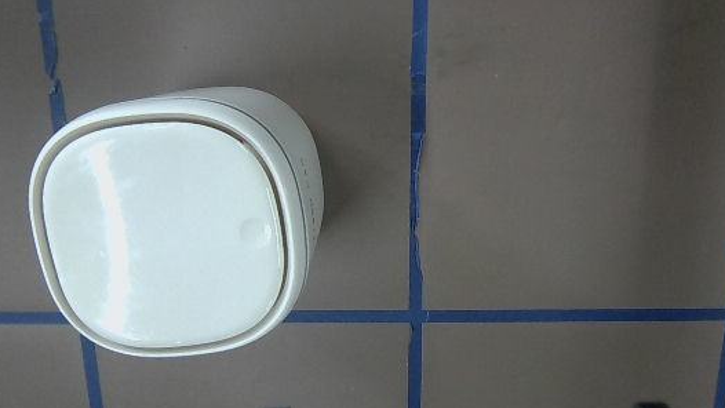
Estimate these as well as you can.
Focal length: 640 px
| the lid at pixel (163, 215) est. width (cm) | 11.4 |
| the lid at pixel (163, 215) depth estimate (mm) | 310 |
